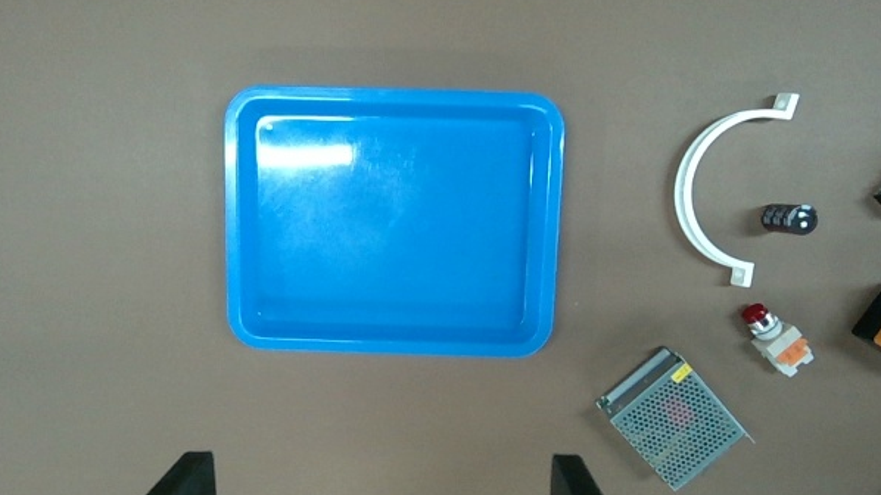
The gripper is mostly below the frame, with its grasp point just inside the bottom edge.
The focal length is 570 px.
Would the jaws have to travel up or down in the wrist-cam image to be aimed directly at the blue tray at pixel <392, 212>?
a) up
b) down

a

Approach-axis distance from fingertips to the blue tray at pixel <392, 212>, please.
a) 290 millimetres
b) 190 millimetres
c) 672 millimetres
d) 441 millimetres

d

